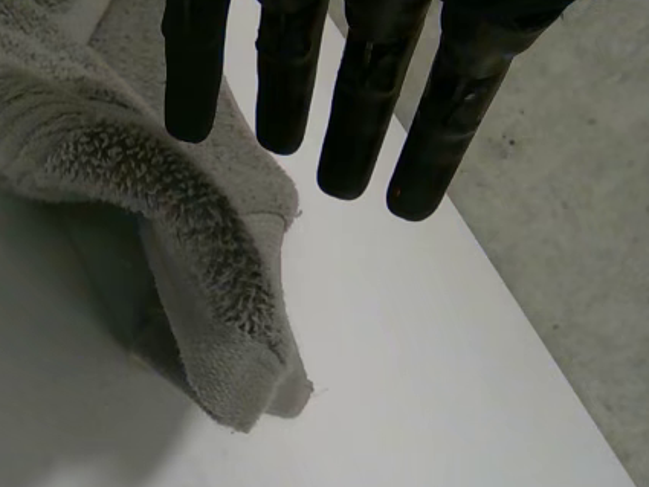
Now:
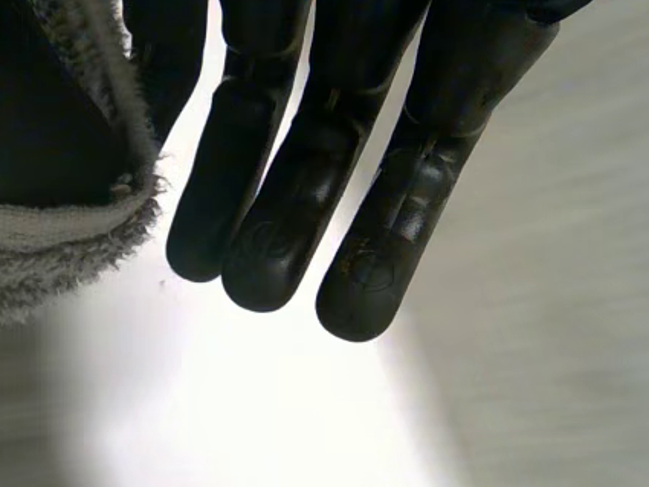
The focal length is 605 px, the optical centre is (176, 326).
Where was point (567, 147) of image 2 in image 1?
[608, 49]
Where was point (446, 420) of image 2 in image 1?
[541, 338]
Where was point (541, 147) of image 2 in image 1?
[582, 55]
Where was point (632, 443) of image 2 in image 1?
out of view
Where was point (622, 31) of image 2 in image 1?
out of view
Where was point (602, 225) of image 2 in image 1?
out of view
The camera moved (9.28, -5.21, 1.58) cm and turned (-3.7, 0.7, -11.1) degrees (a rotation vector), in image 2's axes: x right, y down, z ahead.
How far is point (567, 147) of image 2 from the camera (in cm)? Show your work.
Match in image 1: (608, 49)
Lens distortion: too large to triangulate
Depth ≈ 51.6 cm
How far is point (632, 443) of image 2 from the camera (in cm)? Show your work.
Match in image 1: out of view, so can't triangulate
Depth ≈ 52.4 cm
